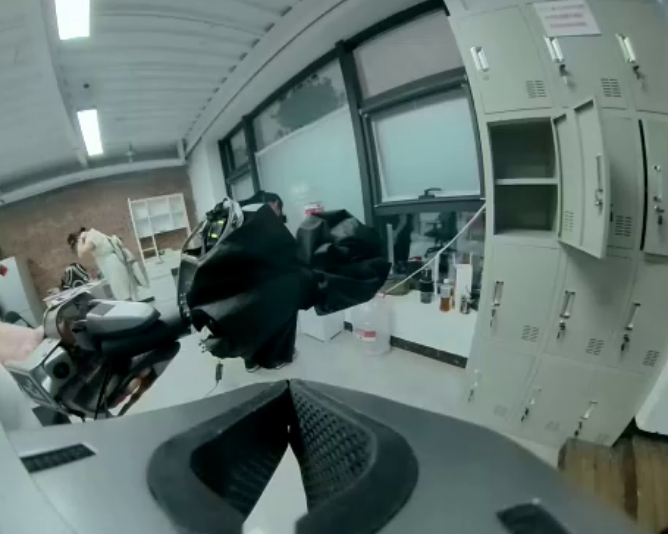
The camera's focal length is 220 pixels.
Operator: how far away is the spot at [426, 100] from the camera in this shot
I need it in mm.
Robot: 1376 mm
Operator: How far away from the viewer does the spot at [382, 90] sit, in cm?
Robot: 152.0 cm
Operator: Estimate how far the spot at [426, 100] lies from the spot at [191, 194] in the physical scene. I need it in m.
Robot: 4.024 m
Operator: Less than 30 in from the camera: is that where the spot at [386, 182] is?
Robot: No
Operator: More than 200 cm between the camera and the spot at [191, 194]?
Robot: Yes
